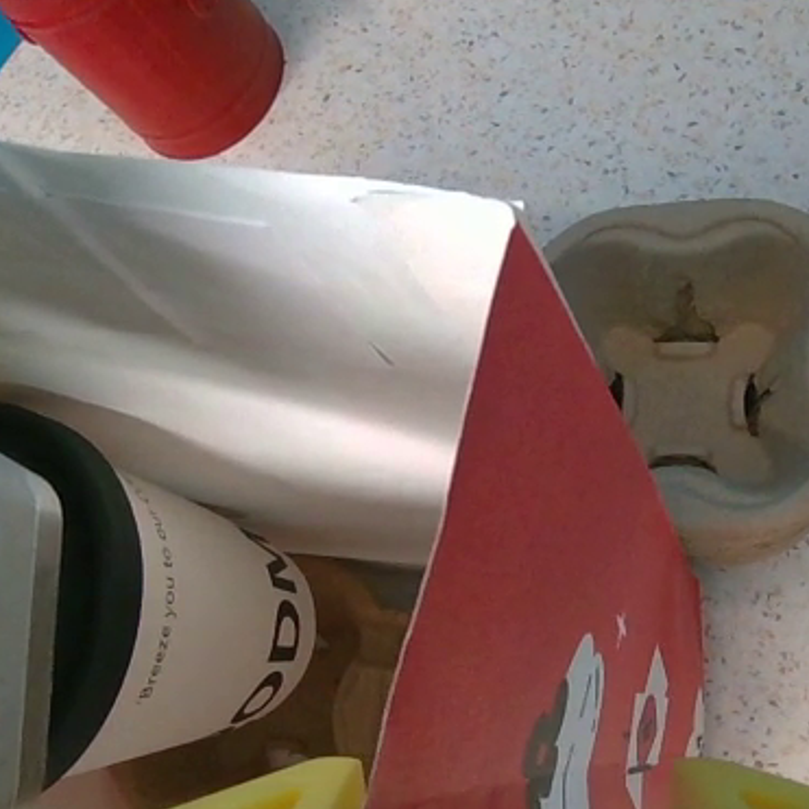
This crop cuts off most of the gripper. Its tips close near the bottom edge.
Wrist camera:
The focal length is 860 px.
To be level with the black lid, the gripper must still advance 0.074 metres.
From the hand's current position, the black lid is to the left.
